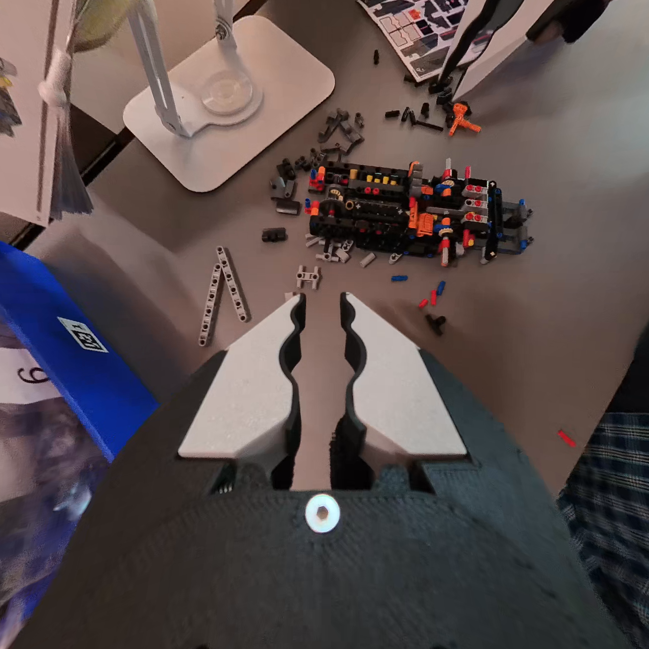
Work out how far the half-built lego model at x=414, y=210 is from the camera's viewpoint. No need to be exact. 26 centimeters
Quick one: the point at x=350, y=281 nearer the lens than the point at x=130, y=465? no
what depth is the point at x=375, y=146 at
No need to be exact. 31 centimeters
Guess how far the point at x=552, y=544 is from the lens. No need to be exact. 5 centimeters
Which one is closer to the lens, the point at x=571, y=497 or the point at x=51, y=350, in this image? the point at x=51, y=350
how far away is the point at x=215, y=189 from the camera in this shot
No need to be exact. 31 centimeters
What is the distance between the half-built lego model at x=414, y=210 and the point at x=375, y=146, measured point to point? No need to be exact. 11 centimeters
